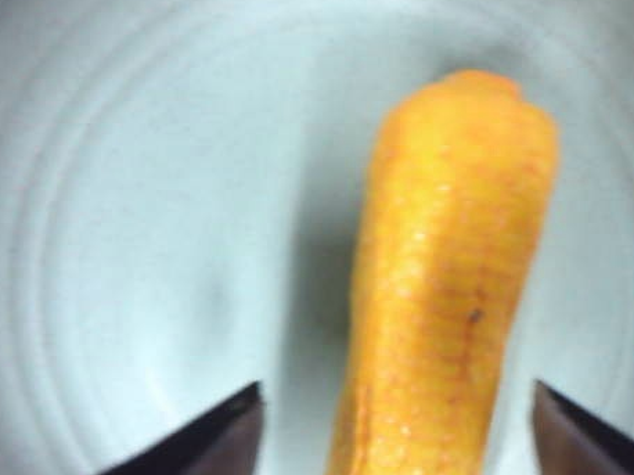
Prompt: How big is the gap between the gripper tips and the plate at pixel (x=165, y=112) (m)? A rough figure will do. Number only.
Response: 0.09

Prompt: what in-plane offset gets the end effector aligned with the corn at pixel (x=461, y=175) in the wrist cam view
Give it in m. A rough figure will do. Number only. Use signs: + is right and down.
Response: +0.01, -0.05

